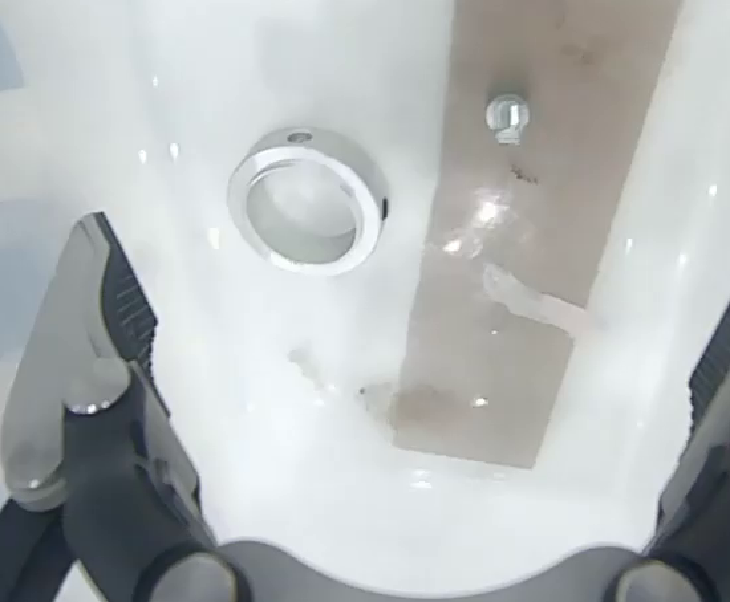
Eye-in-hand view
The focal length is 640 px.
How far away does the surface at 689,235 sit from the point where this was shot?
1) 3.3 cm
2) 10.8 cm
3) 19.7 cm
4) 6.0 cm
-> 3)
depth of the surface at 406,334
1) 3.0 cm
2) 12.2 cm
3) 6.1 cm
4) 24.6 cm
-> 4)
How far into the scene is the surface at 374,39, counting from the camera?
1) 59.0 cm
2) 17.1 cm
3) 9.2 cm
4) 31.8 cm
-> 2)
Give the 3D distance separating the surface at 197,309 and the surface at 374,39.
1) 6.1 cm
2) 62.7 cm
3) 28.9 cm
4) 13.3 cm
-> 4)
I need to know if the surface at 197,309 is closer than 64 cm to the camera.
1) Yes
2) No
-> 1)
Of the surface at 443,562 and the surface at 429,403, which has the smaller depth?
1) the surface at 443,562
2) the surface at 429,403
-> 2)
